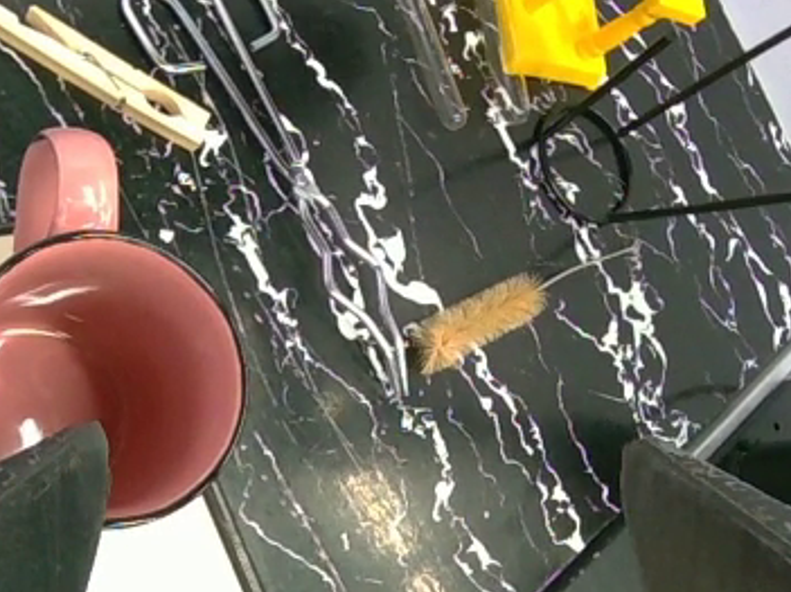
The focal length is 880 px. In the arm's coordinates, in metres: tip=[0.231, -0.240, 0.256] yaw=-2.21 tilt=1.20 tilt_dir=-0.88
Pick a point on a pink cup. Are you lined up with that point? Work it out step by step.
Pink cup: pixel (93, 327)
Spot straight below the gripper: (135, 496)
Error right in the picture ≈ 0.001 m
Error up in the picture ≈ 0.068 m
Picture right, in the arm's axes = (cos(yaw), sin(yaw)) = (cos(-2.21), sin(-2.21)) = (-0.597, -0.803)
Picture up, in the arm's axes = (-sin(yaw), cos(yaw)) = (0.803, -0.597)
Move = error right × picture right + error up × picture up = 0.001 × (-0.597, -0.803) + 0.068 × (0.803, -0.597) = (0.054, -0.041) m
New position = tip + move = (0.231, -0.240) + (0.054, -0.041) = (0.285, -0.281) m
Length of the move = √(0.054² + (-0.041)²) = 0.068 m
Lined up (within 0.02 m)? 0.068 ≥ 0.02, so no
